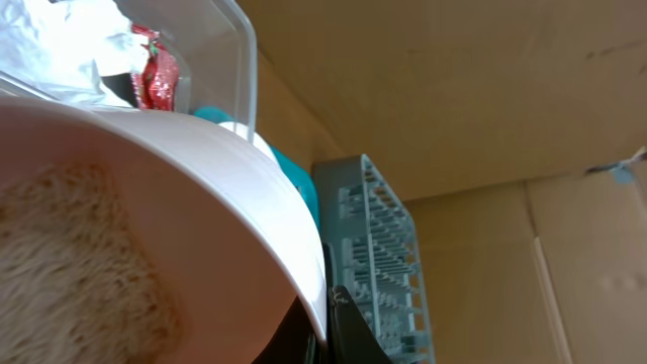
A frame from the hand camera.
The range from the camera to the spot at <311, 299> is 6.9 centimeters.
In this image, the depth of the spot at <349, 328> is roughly 6.7 centimeters.
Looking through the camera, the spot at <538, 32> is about 52.7 centimeters away.
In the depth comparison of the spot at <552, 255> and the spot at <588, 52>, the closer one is the spot at <588, 52>.
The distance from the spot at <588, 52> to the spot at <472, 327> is 85.2 centimeters.
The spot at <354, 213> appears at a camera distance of 58.8 centimeters.
